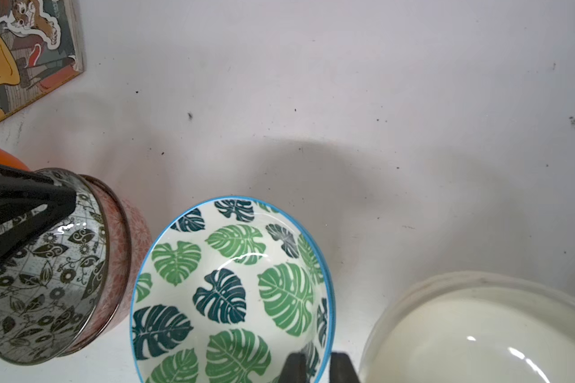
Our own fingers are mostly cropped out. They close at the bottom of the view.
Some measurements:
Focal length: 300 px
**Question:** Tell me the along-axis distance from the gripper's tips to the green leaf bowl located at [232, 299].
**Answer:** 9.7 cm.

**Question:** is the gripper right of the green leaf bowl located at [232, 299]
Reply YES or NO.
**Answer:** YES.

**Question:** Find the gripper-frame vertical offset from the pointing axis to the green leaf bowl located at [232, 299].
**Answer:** Down: 6.7 cm.

